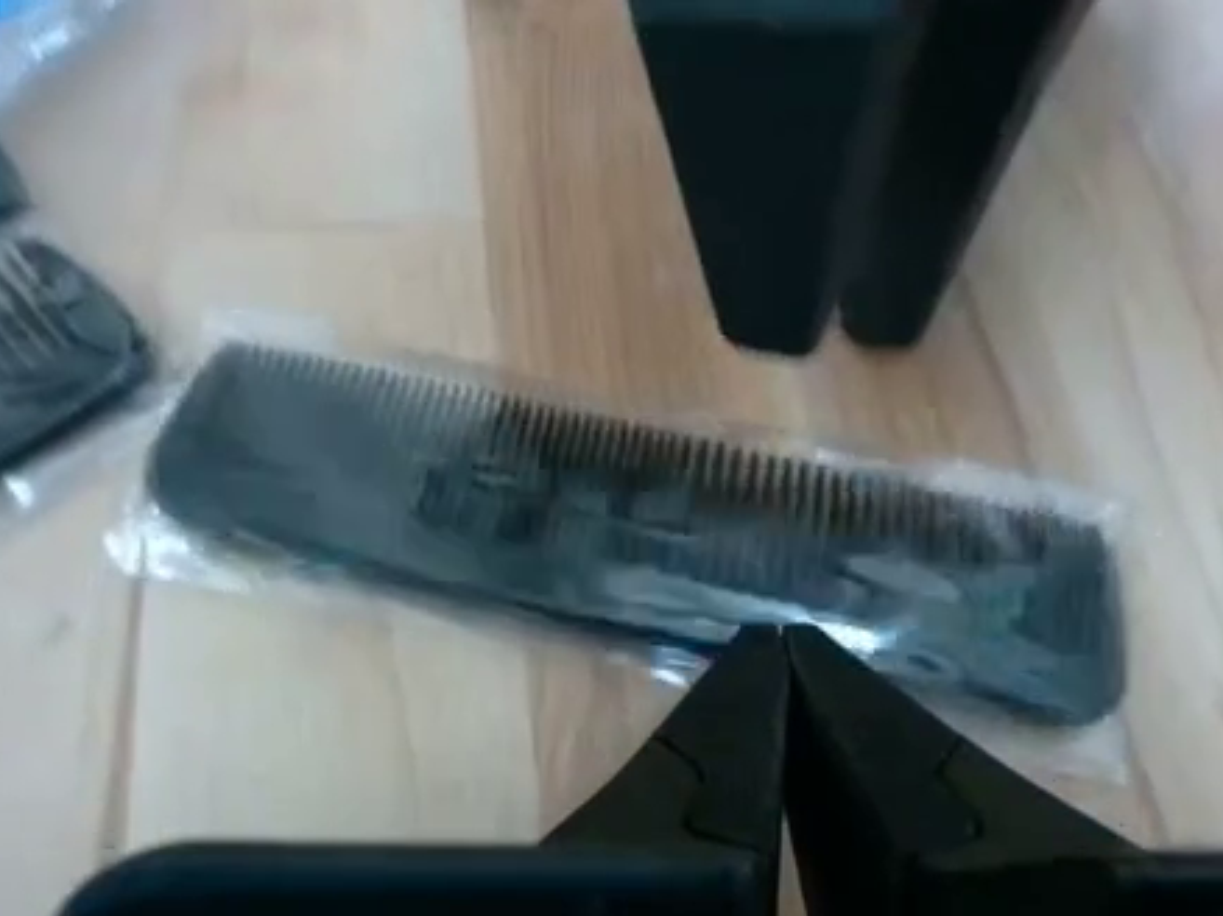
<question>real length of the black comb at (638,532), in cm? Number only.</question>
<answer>13</answer>
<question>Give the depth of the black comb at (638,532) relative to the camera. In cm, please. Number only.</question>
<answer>12</answer>
